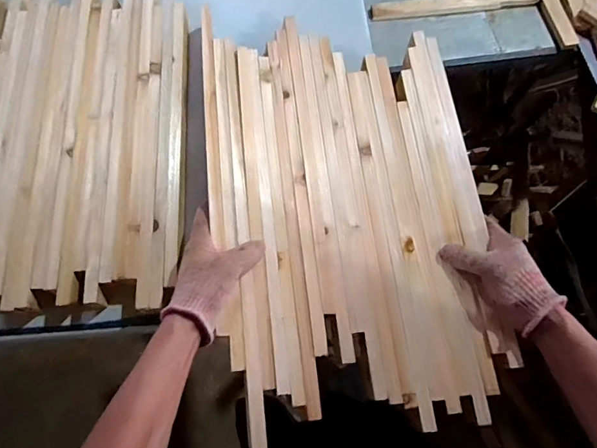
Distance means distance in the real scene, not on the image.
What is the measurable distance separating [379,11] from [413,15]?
3.40 inches

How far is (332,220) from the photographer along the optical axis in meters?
0.54

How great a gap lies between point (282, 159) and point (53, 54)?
1.321ft

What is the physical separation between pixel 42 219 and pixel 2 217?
57mm

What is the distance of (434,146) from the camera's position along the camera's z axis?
576 mm

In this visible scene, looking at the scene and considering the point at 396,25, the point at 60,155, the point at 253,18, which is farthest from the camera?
the point at 396,25

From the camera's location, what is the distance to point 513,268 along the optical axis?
0.49 meters

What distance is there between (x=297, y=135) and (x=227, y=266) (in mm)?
226

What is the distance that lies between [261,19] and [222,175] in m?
0.34

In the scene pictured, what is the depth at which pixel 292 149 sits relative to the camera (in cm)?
56.7

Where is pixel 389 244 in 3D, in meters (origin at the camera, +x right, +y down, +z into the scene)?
(0.119, 0.026, 0.536)

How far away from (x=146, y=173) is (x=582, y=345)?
22.08 inches

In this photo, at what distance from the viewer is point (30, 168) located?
545 mm

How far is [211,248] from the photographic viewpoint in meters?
0.49

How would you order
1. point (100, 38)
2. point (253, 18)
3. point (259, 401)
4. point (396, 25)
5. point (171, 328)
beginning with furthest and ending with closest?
point (396, 25)
point (253, 18)
point (100, 38)
point (259, 401)
point (171, 328)

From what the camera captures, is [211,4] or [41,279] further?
[211,4]

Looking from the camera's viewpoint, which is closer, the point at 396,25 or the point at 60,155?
the point at 60,155

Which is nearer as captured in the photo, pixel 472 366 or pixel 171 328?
pixel 171 328

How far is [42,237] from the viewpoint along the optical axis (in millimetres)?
516

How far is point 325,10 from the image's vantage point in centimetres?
70.9

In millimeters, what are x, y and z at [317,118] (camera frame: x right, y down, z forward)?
(27, -155, 587)

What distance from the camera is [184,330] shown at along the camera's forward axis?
0.42 m

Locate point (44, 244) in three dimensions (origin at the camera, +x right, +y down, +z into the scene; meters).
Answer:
(-0.335, 0.028, 0.513)
